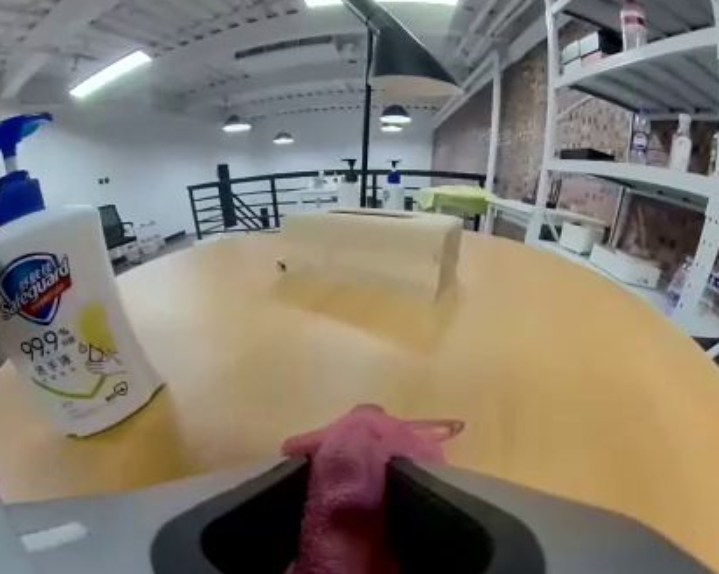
Point 193,167 is at a depth of 412 cm.
Comparing point 324,335 and point 574,489, the more distant object is point 324,335.
In the comparison between point 137,403 and point 151,219, the closer to the camera is point 137,403.
A straight line from point 597,370 to point 324,335 would be 24 cm long.
Relative to the camera, point 597,370 sits at a depth of 17 cm.
Along the camera's viewing axis, point 427,191 is 241 cm out.
